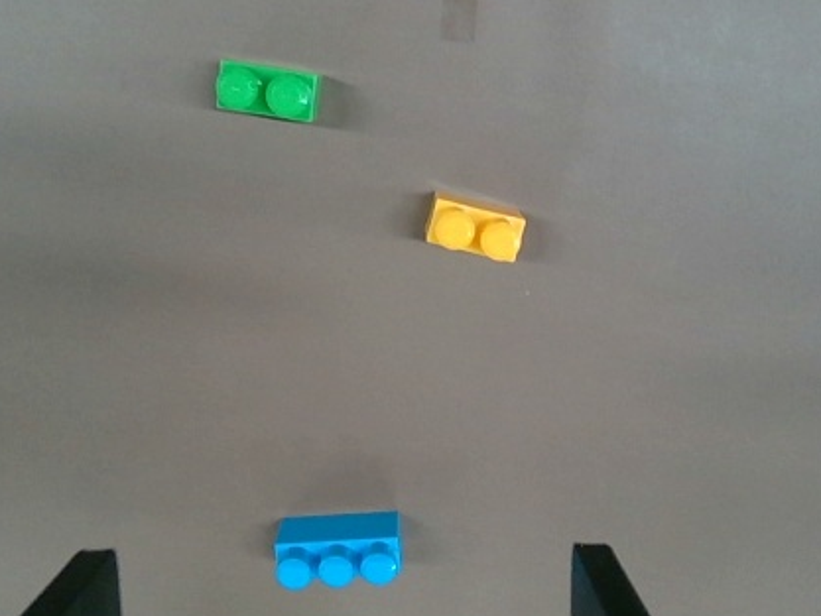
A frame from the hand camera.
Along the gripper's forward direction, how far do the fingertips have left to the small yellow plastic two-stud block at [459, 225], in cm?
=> 35.2
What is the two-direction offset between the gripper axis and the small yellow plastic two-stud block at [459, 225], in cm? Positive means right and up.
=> 5.1, 6.3
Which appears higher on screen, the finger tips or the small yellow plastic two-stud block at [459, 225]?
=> the small yellow plastic two-stud block at [459, 225]
